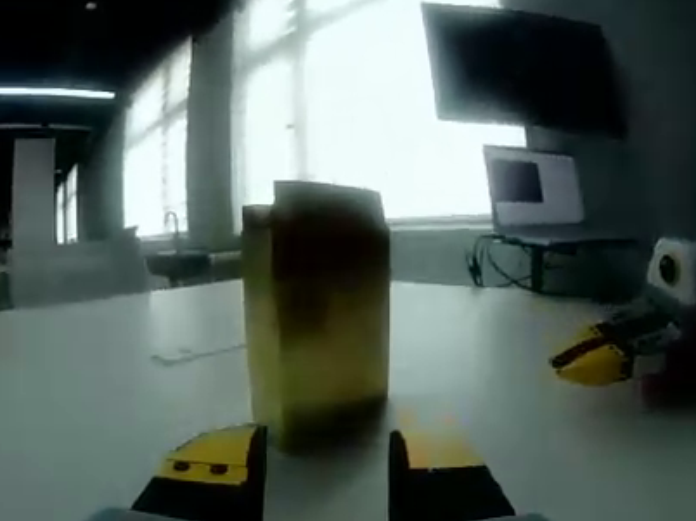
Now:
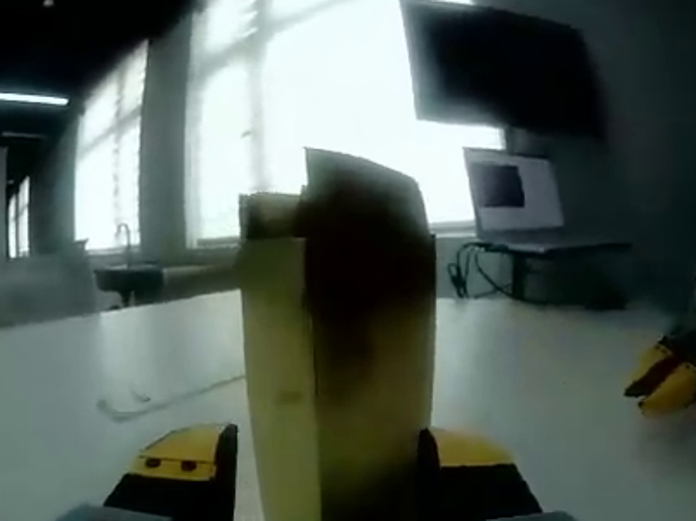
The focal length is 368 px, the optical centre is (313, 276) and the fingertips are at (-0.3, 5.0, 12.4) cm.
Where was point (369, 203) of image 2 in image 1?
[326, 217]
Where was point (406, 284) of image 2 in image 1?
[366, 285]
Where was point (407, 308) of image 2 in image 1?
[368, 305]
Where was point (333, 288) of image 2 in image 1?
[300, 288]
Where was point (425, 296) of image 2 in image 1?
[381, 293]
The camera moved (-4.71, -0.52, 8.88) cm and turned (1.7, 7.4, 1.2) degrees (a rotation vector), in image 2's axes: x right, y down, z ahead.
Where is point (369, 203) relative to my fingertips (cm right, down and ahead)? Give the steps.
Match in image 1: (326, 217)
Lens distortion: small
With the camera's turn undone = (326, 217) rotated by (-1.7, -7.4, -1.2) degrees = (277, 228)
Shift in x = 277 - 369 = -92 px
Pixels from centre = 277 - 313 = -36 px
Depth = (focal length * move right - pixels from centre * move ahead) / shift = (368 * (-4.71) - (-36) * 8.88) / (-92) = (-1733.28 - (-319.68)) / (-92) = -1413.6 / (-92) = 15.4 cm
Right of the camera = (x - centre x) * depth / focal length = (369 - 313) * 15.4 / 368 = 2.3 cm
Down from the camera = (y - centre y) * depth / focal length = (203 - 276) * 15.4 / 368 = -3.1 cm
Offset = (right, down, depth) - fingertips = (2.3, -3.1, 15.4) - (-0.3, 5.0, 12.4) = (2.6, -8.1, 3.0) cm
Between the fingers? no
